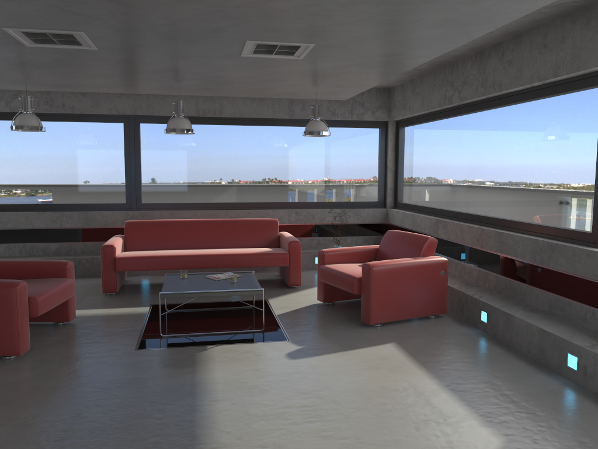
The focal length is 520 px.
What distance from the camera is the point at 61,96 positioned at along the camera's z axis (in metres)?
7.78

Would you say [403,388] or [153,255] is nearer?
[403,388]

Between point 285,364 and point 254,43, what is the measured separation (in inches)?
105

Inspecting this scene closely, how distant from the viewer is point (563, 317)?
15.3 feet

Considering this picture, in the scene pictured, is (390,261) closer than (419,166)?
Yes

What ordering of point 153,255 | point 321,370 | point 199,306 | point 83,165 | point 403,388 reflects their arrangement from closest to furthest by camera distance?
point 403,388 < point 321,370 < point 199,306 < point 153,255 < point 83,165

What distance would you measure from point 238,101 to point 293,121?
3.16 feet

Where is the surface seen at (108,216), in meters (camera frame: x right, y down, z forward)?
(-2.97, -0.12, 8.09)

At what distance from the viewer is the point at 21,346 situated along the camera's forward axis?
4.40 metres

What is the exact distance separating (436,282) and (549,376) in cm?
170

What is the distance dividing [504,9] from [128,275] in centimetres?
643

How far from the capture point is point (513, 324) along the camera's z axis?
477 cm

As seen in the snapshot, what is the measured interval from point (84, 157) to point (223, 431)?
610cm

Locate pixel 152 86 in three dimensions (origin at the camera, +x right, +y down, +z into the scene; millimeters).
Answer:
(-1816, -1708, 6403)

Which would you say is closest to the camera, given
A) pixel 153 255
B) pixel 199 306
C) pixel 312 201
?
pixel 199 306

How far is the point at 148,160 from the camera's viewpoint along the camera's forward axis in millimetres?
8255

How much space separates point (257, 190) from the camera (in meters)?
8.64

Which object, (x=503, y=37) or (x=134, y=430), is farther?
(x=503, y=37)

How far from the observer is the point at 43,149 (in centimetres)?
794

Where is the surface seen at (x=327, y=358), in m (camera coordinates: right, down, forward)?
(0.25, 1.16, 4.47)

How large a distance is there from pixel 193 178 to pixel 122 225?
1331 millimetres

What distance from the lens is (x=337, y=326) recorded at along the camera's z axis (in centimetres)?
539

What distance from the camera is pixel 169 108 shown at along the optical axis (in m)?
8.10
